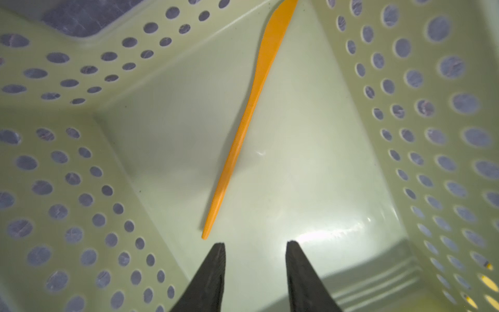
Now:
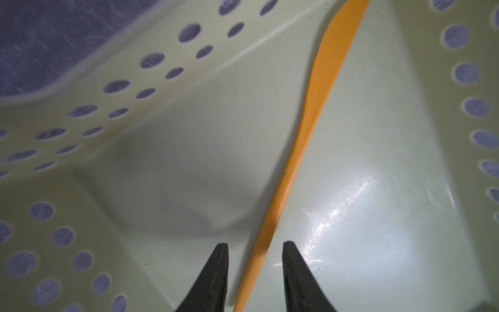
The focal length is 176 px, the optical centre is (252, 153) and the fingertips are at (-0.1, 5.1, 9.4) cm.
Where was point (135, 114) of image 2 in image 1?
[139, 72]
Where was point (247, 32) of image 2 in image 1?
[214, 19]
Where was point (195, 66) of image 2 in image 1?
[179, 39]
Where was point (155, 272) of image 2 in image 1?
[150, 204]
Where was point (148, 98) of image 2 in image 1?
[148, 59]
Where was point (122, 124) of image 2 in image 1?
[130, 78]
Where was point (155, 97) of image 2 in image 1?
[153, 60]
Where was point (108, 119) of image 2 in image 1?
[122, 71]
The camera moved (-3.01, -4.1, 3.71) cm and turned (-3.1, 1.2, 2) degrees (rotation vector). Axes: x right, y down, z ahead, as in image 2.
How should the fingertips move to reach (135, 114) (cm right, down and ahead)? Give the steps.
In image 1: (139, 72)
Lens distortion: small, but non-square pixels can throw off triangulation
Depth by eye ≈ 8.8 cm
Right of the camera ≈ -5.9 cm
Down from the camera ≈ -1.8 cm
From the fingertips = (right, down, depth) - fingertips = (-5.9, -1.8, 8.8) - (-0.1, 5.1, 9.4) = (-5.8, -6.9, -0.6) cm
Between the fingers? no
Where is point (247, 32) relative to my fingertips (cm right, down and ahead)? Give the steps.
In image 1: (214, 19)
Lens distortion: small
Corrected for the turn = (214, 19) rotated by (3.1, -1.2, -2) degrees = (203, 4)
Disparity in x = 203 - 247 = -44 px
Pixels from centre = 203 - 252 = -49 px
Depth = (focal length * move right - pixels from centre * move ahead) / disparity = (176 * (-3.01) - (-49) * 3.71) / (-44) = (-529.76 - (-181.79)) / (-44) = -347.97 / (-44) = 7.9 cm
Right of the camera ≈ -0.2 cm
Down from the camera ≈ -5.1 cm
From the fingertips = (right, down, depth) - fingertips = (-0.2, -5.1, 7.9) - (-0.1, 5.1, 9.4) = (-0.1, -10.2, -1.5) cm
Between the fingers? no
